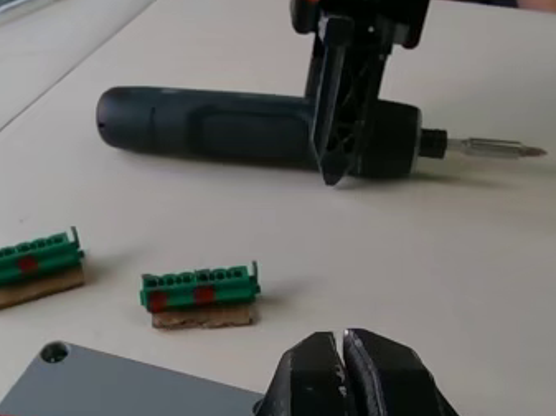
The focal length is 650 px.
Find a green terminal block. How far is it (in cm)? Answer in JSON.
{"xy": [230, 284], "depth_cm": 26.5}
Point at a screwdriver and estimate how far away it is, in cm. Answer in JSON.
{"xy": [170, 122], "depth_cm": 34.2}
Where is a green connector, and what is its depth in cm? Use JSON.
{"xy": [20, 263], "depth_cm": 26.8}
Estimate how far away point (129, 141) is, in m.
0.349
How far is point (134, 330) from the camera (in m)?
0.264
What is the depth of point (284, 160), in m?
0.343
